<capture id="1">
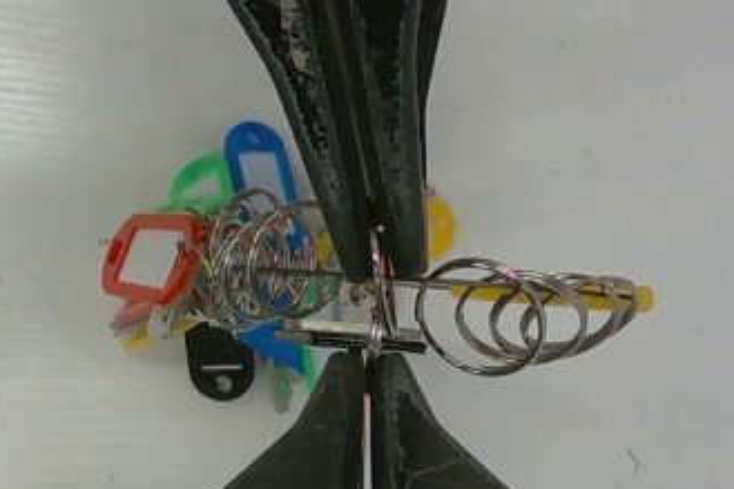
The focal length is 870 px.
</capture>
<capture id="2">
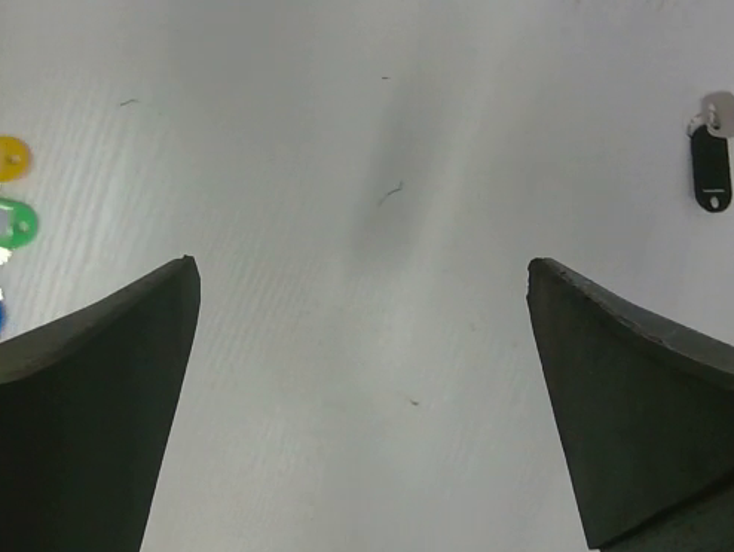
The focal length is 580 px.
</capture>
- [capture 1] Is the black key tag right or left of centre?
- Left.
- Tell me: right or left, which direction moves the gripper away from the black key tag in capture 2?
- Left.
